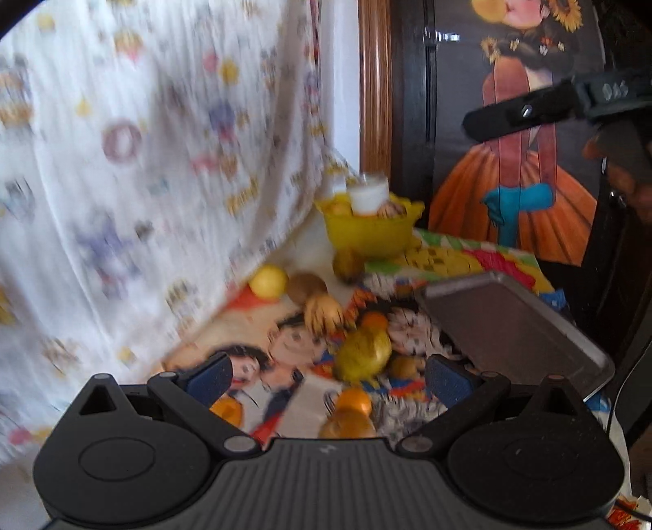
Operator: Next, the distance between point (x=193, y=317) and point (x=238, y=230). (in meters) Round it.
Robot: Close to 0.11 m.
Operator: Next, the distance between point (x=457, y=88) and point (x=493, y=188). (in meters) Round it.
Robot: Close to 0.32 m.
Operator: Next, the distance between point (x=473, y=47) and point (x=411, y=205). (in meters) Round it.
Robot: Close to 0.57 m.
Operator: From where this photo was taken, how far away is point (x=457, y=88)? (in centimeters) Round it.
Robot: Its depth is about 68 cm.
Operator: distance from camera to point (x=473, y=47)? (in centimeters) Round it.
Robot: Maybe 60 cm.
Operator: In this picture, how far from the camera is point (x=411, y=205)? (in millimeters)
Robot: About 610 mm.
